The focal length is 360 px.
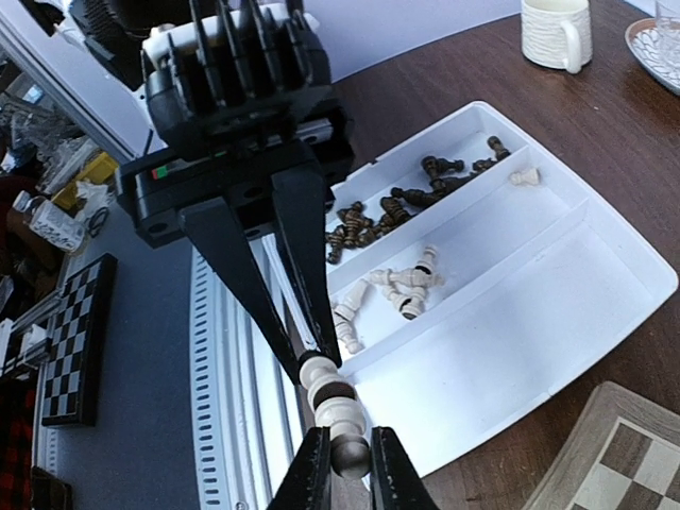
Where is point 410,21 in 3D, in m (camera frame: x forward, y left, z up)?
(0.506, -0.108, 0.381)

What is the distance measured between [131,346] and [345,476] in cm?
45.0

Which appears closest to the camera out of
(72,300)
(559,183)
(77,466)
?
(559,183)

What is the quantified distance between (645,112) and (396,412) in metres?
0.426

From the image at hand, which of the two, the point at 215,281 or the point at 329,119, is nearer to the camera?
the point at 329,119

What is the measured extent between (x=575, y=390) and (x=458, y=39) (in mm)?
519

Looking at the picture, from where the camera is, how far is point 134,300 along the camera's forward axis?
465mm

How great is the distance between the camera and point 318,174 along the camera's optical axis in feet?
0.431

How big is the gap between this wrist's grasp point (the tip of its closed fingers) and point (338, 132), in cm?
12.0

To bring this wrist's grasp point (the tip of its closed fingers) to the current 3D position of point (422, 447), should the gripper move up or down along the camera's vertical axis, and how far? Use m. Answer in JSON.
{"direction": "down", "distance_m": 0.092}

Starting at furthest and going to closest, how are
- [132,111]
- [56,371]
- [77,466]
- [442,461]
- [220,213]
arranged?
[132,111]
[56,371]
[77,466]
[442,461]
[220,213]

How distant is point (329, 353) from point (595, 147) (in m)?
0.353

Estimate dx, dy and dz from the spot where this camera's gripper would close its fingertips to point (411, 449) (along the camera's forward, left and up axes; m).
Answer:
(0.149, -0.049, -0.094)

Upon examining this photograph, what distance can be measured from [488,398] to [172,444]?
0.318 metres

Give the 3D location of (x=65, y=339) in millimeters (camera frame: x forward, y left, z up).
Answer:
(451, 454, -141)

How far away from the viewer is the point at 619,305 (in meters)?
0.226

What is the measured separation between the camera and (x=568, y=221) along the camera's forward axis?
0.863ft

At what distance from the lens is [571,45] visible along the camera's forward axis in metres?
0.313

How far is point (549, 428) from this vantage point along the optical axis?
21.1 centimetres

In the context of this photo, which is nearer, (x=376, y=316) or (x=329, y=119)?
(x=329, y=119)

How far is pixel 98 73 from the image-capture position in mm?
474

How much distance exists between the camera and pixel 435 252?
314 mm

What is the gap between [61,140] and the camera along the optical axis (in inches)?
28.65

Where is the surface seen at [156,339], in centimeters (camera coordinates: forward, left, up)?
(40.7, 23.9, -11.1)

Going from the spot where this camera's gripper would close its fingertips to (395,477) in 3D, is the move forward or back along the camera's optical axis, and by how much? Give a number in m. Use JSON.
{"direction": "back", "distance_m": 0.026}

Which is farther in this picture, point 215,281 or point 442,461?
point 215,281

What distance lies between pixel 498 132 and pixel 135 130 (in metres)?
0.617
